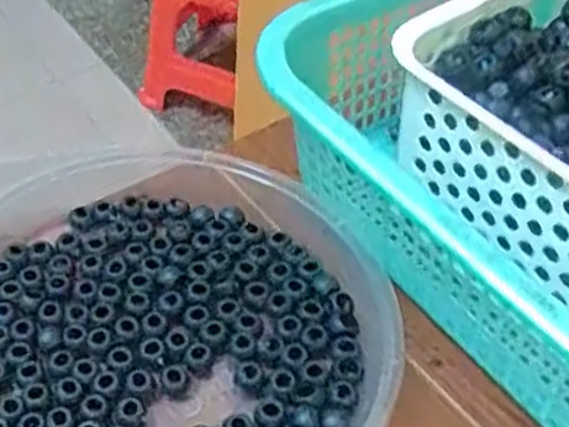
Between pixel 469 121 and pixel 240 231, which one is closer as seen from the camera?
pixel 469 121

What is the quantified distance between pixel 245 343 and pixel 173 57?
1.078 m

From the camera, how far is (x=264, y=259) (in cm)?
43.6

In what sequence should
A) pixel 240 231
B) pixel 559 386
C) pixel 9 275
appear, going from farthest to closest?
pixel 240 231 → pixel 9 275 → pixel 559 386

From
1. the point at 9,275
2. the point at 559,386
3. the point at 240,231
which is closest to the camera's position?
the point at 559,386

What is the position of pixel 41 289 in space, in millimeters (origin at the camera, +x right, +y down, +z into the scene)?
(-133, 41, 406)

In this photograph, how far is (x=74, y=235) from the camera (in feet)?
1.429

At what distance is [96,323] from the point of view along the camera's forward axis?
0.391 m

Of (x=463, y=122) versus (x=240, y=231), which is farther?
(x=240, y=231)

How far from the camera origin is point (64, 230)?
1.444 ft

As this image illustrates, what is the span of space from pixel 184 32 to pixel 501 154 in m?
1.304

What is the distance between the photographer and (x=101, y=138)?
1.725 m

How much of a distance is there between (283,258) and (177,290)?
64 millimetres

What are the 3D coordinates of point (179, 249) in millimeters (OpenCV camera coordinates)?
(-59, 20, 432)

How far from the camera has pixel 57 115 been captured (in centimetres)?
170.4

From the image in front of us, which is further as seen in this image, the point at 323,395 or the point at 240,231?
the point at 240,231

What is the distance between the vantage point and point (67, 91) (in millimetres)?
1658

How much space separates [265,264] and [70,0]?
1.466m

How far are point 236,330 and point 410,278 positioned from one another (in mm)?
95

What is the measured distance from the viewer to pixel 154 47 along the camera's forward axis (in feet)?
4.541

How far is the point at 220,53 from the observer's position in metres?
1.672

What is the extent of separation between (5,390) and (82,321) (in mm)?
54

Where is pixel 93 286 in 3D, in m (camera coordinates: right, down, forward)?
(-0.104, 0.040, 0.408)
